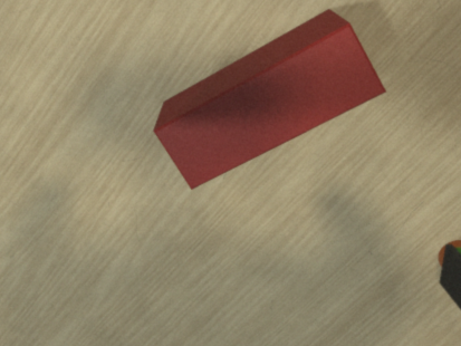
Tell me the horizontal and vertical moves to align the end effector with the block. Report lengths in metres. Use signs: + is right and down. (+0.030, -0.013)
How far is the spot at pixel 201,5 from the end of the gripper fingers in metres? 0.147
How far does the TCP still need to travel forward to reach the level of the block in metres? 0.094
